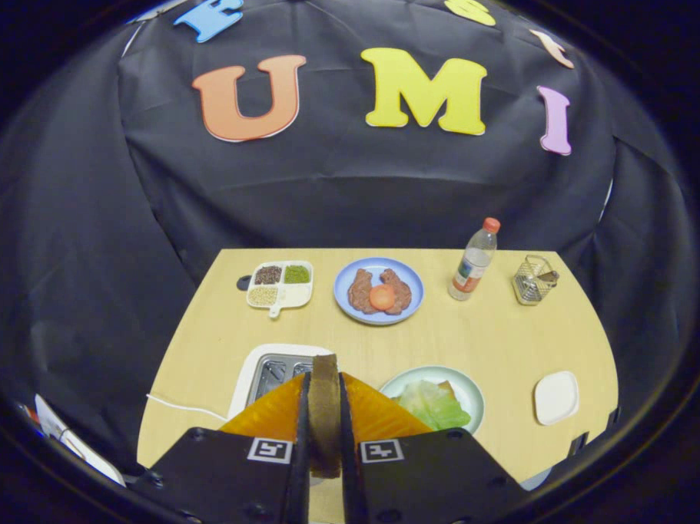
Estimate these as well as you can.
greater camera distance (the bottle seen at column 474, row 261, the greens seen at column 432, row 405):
The bottle.
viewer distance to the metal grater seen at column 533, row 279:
491 mm.
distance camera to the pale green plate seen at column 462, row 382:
364 mm.
